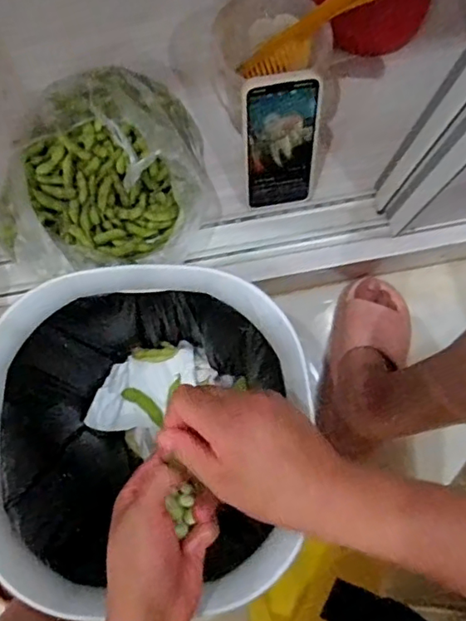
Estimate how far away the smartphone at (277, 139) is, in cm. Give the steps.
Opposite edges: (281, 73), (281, 204)
Real span across the line of sight ~ 14.1 cm
Apparent span = 204 - 73 = 131 px
Focal length ~ 540 px
Distance from the camera = focal length * real span / apparent span = 540 * 14.1 / 131 = 58.1 cm
